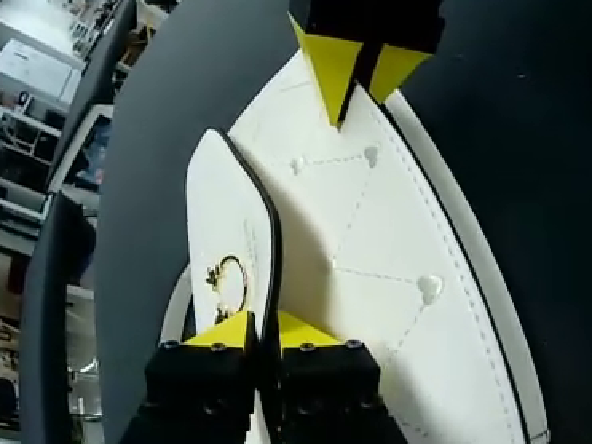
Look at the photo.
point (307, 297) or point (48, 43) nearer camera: point (307, 297)
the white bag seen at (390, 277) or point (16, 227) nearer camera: the white bag seen at (390, 277)
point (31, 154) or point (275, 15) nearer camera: point (275, 15)
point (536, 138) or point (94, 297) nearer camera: point (536, 138)
